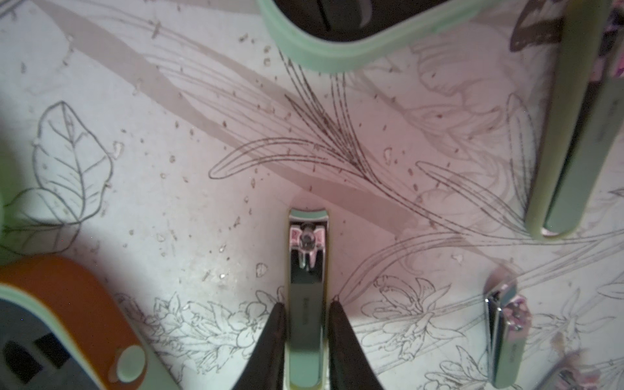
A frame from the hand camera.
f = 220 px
The z-distance from the camera to the slim steel nail clipper located at 308,267 is 0.084 meters.
The z-distance from the camera to the table located at 168,203 is 0.088 meters.
The z-distance from the camera to the surface at 189,325 is 0.100 meters.
The z-distance from the camera to the surface at 401,33 is 0.061 meters.
The z-distance from the camera to the surface at 475,374 is 0.111 meters.
The z-distance from the camera to the surface at 397,59 is 0.081 meters.
